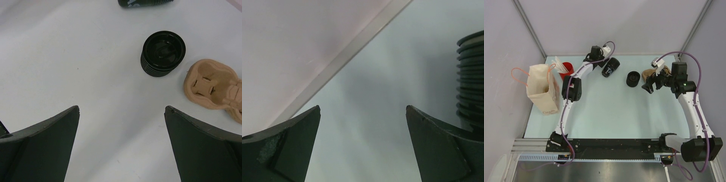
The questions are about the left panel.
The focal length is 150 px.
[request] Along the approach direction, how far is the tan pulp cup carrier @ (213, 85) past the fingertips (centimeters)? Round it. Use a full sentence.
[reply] Only counting the approach direction, the tan pulp cup carrier @ (213, 85) is forward of the fingertip plane by 16 cm.
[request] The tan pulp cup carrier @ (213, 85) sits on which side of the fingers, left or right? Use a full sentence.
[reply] Measured against the claw, the tan pulp cup carrier @ (213, 85) lies right.
